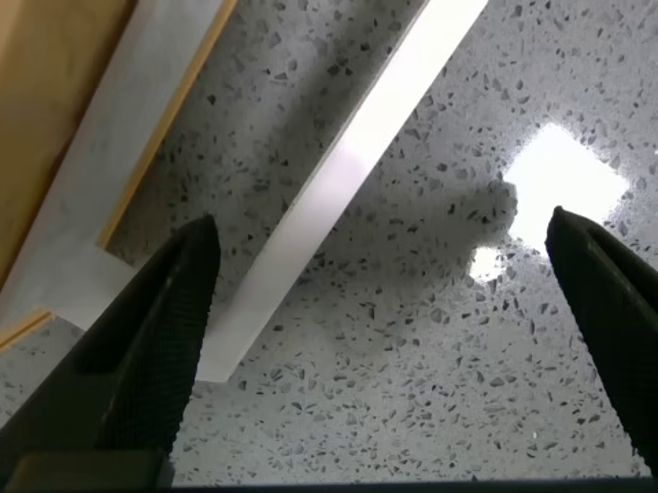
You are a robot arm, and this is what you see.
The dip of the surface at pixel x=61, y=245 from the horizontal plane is 87 deg.
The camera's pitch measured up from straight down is 17 deg.
